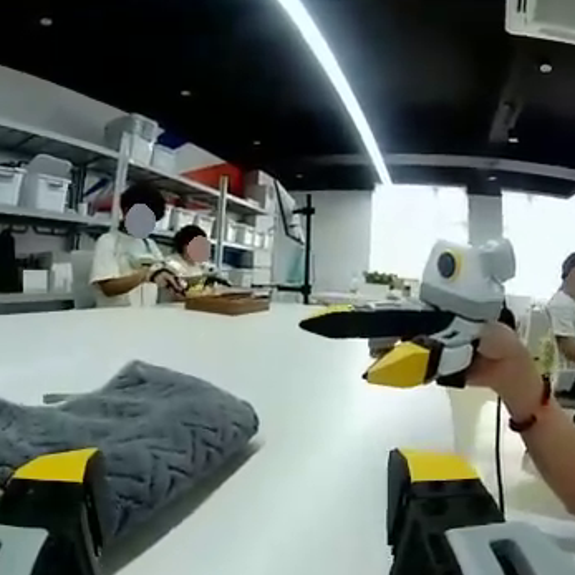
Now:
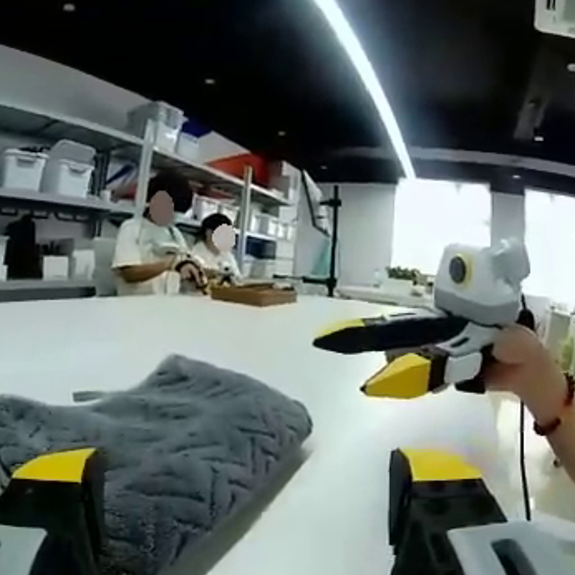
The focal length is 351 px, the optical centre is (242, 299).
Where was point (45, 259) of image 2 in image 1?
[25, 272]
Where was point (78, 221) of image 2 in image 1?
[56, 234]
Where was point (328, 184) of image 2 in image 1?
[301, 193]
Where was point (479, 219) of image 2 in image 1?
[457, 221]
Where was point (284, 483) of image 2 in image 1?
[230, 473]
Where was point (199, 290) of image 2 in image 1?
[175, 301]
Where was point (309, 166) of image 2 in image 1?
[282, 175]
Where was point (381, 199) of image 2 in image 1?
[357, 206]
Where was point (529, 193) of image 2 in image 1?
[506, 194]
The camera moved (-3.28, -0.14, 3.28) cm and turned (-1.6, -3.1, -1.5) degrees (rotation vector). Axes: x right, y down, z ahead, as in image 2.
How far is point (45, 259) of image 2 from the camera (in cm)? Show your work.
In image 1: (25, 272)
Lens distortion: too large to triangulate
Depth by eye ≈ 225.3 cm
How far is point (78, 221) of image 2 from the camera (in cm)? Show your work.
In image 1: (56, 234)
Lens distortion: too large to triangulate
Depth by eye ≈ 277.8 cm
